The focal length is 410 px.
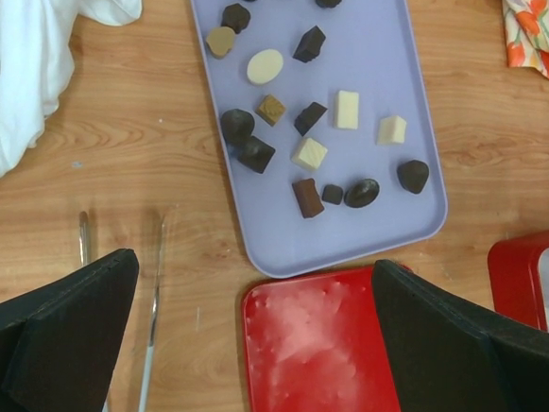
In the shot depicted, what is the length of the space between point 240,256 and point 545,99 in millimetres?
409

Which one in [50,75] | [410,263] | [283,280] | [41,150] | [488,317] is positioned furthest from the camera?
[410,263]

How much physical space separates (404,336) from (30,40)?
0.315 meters

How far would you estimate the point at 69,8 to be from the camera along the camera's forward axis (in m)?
0.310

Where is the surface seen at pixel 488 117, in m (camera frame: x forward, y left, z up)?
(0.472, -0.241, 0.100)

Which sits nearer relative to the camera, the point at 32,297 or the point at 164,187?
the point at 32,297

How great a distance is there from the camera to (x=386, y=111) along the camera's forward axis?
1.417 ft

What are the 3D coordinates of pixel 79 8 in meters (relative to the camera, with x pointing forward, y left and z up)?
(0.343, 0.168, 0.169)

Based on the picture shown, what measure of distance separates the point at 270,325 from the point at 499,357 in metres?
0.330

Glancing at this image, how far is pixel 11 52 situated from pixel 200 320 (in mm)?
264

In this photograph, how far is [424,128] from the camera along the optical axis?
0.440 meters

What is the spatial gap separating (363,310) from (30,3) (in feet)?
1.282

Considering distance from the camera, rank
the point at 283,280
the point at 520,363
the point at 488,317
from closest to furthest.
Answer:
the point at 520,363
the point at 488,317
the point at 283,280

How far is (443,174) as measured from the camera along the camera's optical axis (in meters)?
0.454

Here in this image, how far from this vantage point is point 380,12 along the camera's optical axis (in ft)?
1.418

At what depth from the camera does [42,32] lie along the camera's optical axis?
0.947ft

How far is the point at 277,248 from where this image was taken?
0.394 meters

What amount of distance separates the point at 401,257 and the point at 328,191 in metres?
0.110

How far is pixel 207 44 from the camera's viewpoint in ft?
1.229

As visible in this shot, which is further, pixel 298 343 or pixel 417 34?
pixel 417 34

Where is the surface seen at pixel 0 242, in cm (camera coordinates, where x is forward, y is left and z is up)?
(32.7, 23.0, -3.1)

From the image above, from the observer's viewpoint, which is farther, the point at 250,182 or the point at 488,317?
the point at 250,182

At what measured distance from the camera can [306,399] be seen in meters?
0.398
